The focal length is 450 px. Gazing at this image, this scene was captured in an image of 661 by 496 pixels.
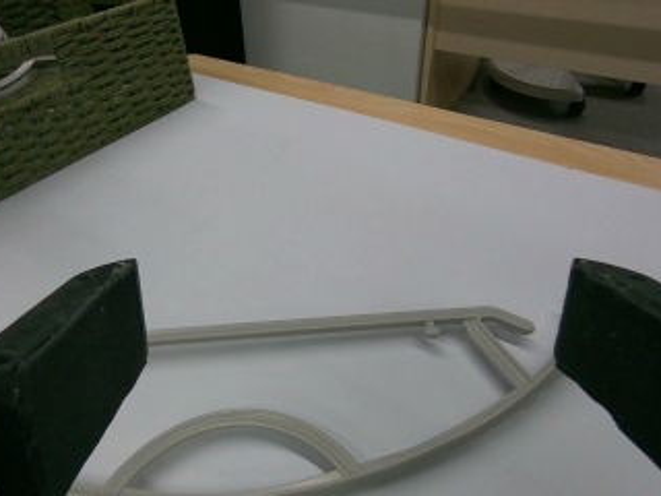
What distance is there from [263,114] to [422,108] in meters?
0.190

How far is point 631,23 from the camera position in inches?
45.77

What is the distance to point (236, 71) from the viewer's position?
0.650m

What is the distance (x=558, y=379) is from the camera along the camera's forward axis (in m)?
0.249

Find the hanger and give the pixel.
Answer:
(310, 437)

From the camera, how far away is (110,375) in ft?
0.251

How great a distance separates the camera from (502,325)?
0.273 metres

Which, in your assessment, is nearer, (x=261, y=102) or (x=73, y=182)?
(x=73, y=182)

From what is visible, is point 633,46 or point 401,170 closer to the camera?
point 401,170

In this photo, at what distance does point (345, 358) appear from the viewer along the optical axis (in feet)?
0.868

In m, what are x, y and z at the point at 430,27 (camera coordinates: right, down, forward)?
(0.311, -0.686, 1.409)

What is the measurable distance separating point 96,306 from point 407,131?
0.432 m

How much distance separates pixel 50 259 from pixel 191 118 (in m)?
0.240

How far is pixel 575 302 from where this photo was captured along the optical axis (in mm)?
90

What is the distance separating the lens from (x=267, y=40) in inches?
67.02

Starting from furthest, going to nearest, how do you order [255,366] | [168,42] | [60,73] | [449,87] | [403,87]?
1. [449,87]
2. [403,87]
3. [168,42]
4. [60,73]
5. [255,366]

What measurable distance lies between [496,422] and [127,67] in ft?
1.520

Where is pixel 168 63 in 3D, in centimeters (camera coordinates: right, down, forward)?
(-18.3, -20.9, 49.6)
